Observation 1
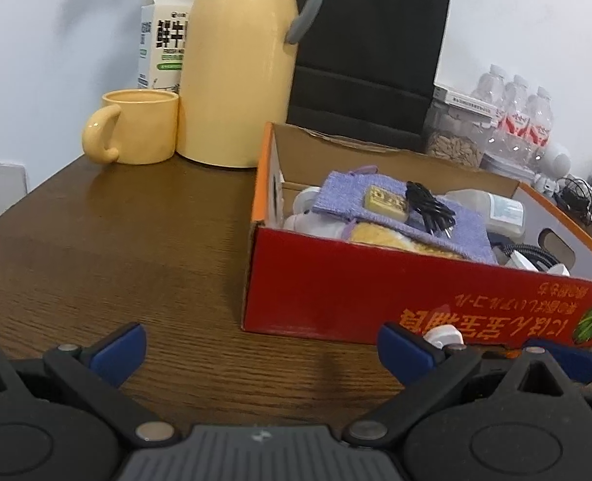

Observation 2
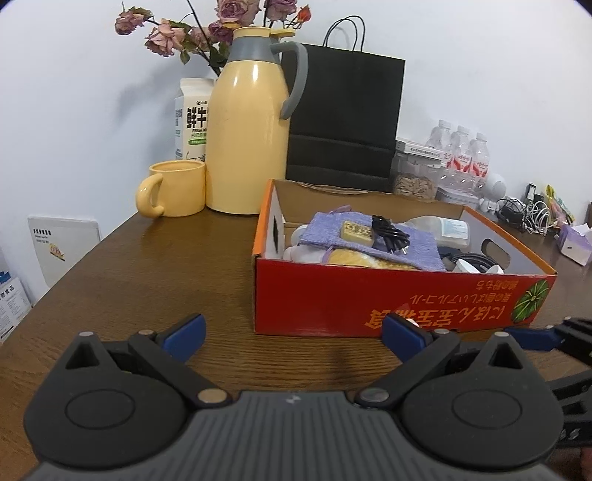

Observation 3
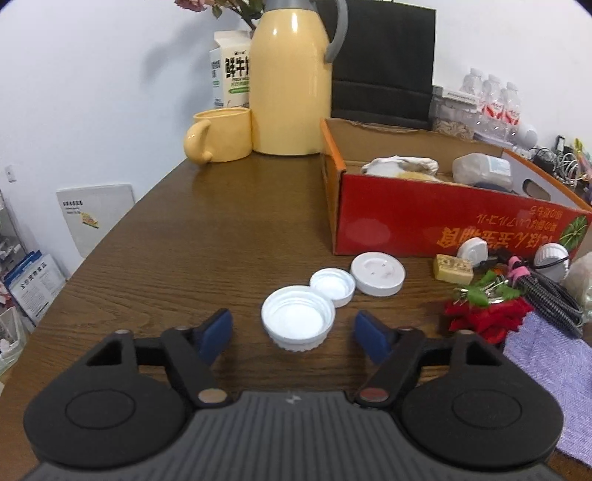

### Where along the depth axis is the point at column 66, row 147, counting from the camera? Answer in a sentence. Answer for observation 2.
The camera is separated from the point at column 66, row 147 by 61.0 centimeters.

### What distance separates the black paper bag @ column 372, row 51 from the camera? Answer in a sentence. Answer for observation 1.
From the look of it, the black paper bag @ column 372, row 51 is 49.0 centimeters from the camera.

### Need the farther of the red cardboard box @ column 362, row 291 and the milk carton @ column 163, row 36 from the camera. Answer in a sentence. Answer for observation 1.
Of the red cardboard box @ column 362, row 291 and the milk carton @ column 163, row 36, the one farther from the camera is the milk carton.

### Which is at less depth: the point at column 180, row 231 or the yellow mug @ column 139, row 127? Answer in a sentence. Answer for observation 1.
Of the point at column 180, row 231 and the yellow mug @ column 139, row 127, the shallower in depth is the point at column 180, row 231.

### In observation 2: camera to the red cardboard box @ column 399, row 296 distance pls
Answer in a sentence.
In camera coordinates, the red cardboard box @ column 399, row 296 has a depth of 19.6 centimeters.

